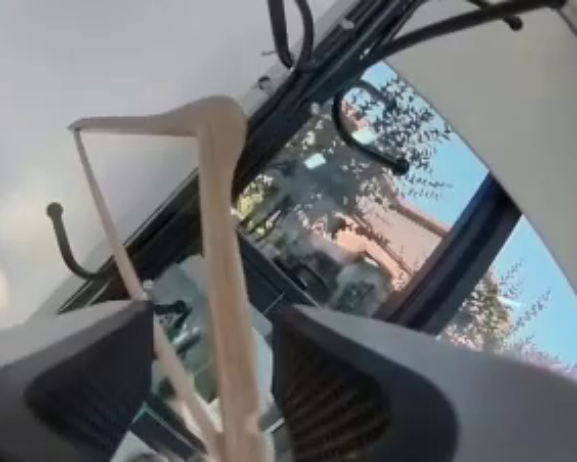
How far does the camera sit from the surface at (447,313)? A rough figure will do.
approximately 37 inches
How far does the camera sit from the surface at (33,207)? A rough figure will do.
approximately 20 inches
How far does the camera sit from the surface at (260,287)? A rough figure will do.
approximately 34 inches
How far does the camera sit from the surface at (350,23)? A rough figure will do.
approximately 11 inches
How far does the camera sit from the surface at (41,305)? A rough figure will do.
approximately 21 inches
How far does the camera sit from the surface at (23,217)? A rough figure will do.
approximately 19 inches
